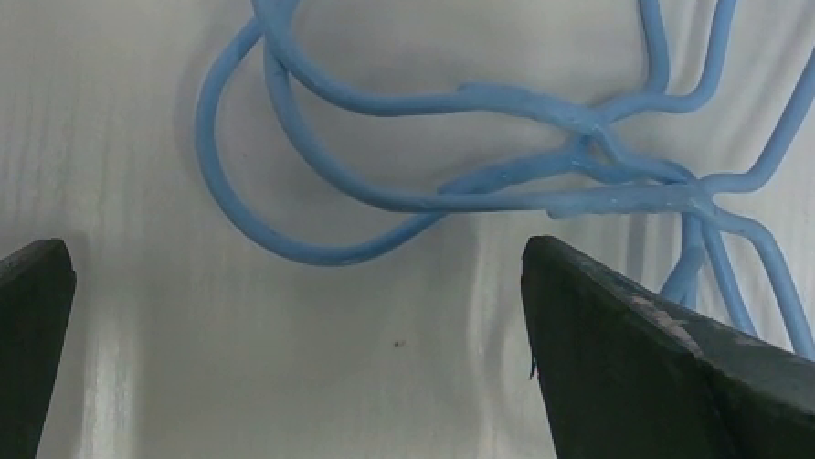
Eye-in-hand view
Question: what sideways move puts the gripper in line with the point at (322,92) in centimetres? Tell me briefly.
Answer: Probably 0.6 cm right.

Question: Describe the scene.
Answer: Several blue, rubbery-looking strands bend and cross over a pale, slightly shiny surface, meeting in joined clusters toward the right. Two dark gripper fingers come in from the lower left and lower right. A small dark speck is on the surface between them.

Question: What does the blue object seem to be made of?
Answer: Plastic-coated wire or rubbery plastic

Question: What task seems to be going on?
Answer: The gripper seems to be reaching toward or handling a blue, wire-like object, though the exact task isn't clear.

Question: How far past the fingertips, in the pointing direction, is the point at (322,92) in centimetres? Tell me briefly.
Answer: Something like 3.4 cm.

